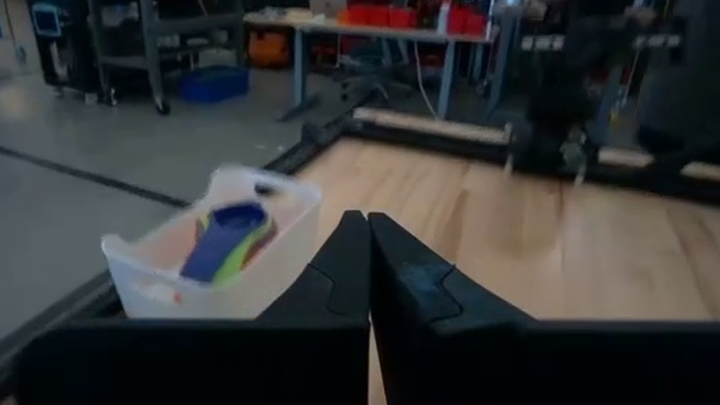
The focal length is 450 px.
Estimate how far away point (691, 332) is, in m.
0.038
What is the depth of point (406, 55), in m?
3.780
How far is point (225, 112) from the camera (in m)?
3.764
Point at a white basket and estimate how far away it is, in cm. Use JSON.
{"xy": [159, 295], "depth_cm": 36.4}
